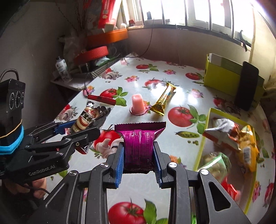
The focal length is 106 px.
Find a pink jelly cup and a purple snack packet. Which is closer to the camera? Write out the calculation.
Pink jelly cup: at (137, 103), depth ≈ 25.6 cm
Purple snack packet: at (139, 144), depth ≈ 10.6 cm
Depths: 10.6 < 25.6
Closer to the camera: purple snack packet
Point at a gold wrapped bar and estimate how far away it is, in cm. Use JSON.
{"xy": [164, 98], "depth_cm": 27.4}
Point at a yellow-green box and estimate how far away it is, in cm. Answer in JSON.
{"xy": [224, 75], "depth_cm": 25.5}
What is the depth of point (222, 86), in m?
0.286
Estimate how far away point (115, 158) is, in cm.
8.9
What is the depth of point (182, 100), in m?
0.289
